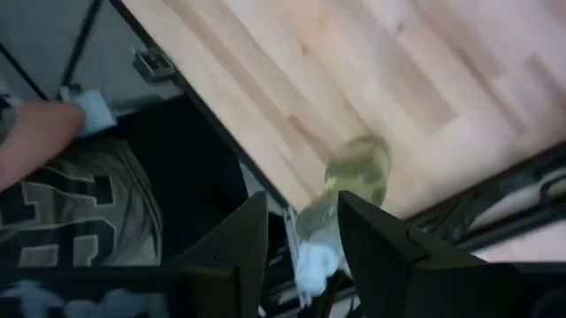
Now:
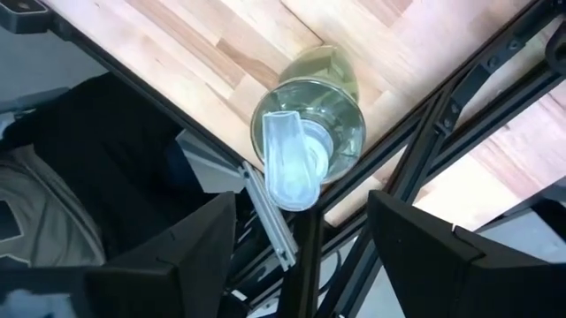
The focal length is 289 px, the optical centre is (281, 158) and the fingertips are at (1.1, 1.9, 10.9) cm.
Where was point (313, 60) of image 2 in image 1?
[356, 159]
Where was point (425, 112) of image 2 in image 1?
[445, 211]
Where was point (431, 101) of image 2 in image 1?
[451, 203]
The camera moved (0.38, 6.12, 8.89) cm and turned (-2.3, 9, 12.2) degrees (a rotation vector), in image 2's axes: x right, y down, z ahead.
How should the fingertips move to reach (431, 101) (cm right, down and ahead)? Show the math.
Same point in image 1: (451, 203)
Lens distortion: small
Corrected for the turn = (451, 203) rotated by (2.3, -9, -12.2) degrees = (398, 159)
Disparity in y = 159 − 101 = 58 px
Pixels from centre = 159 − 158 = 1 px
Depth = (focal length × move down − pixels from centre × move ahead) ÷ disparity = (289 × 6.12 − 1 × 8.89) ÷ 58 = (1768.68 − 8.89) ÷ 58 = 1759.79 ÷ 58 = 30.3 cm
Right of the camera = (x − centre x) × depth ÷ focal length = (431 − 281) × 30.3 ÷ 289 = 15.7 cm
Down from the camera = (y − centre y) × depth ÷ focal length = (101 − 158) × 30.3 ÷ 289 = -6.0 cm
From the fingertips = (right, down, depth) − fingertips = (15.7, -6.0, 30.3) − (1.1, 1.9, 10.9) = (14.6, -7.9, 19.4) cm
Between the fingers? no
